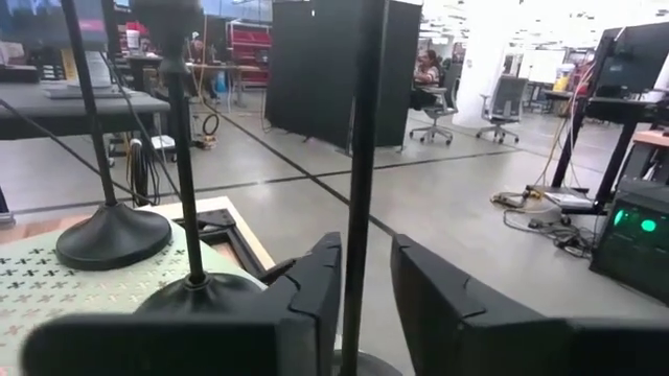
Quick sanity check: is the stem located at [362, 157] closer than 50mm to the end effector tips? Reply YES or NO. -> YES
